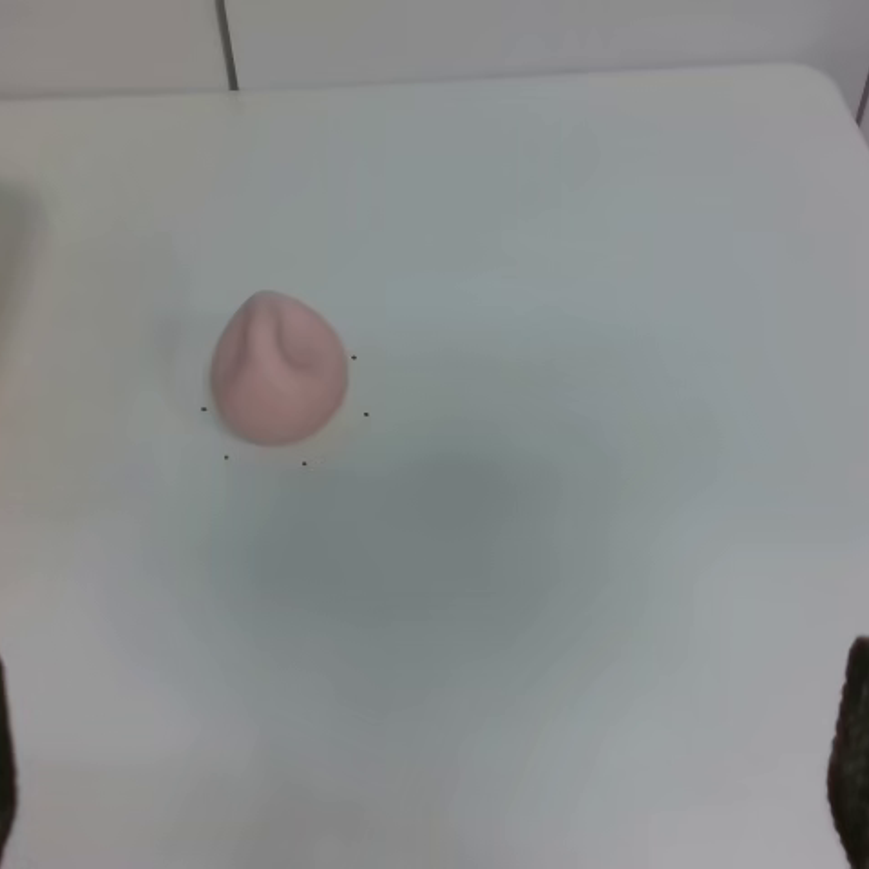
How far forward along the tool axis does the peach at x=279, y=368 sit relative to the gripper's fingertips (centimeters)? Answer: It's 35.0 centimeters.
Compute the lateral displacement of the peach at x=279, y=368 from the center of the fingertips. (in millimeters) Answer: It comes to 48 millimeters left.
